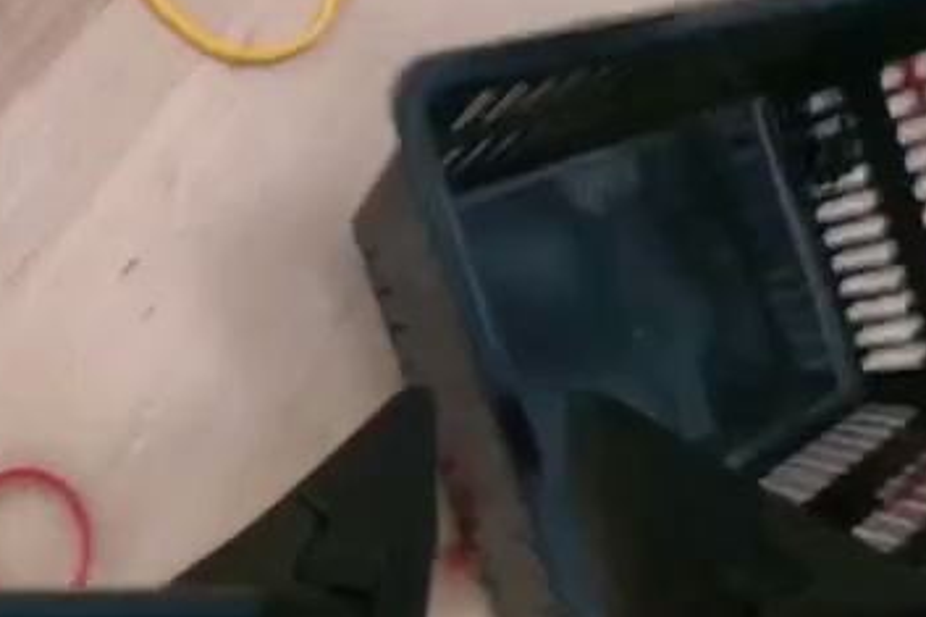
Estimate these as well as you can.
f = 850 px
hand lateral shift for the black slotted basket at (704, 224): 6 cm to the right.
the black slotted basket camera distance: 21 cm.
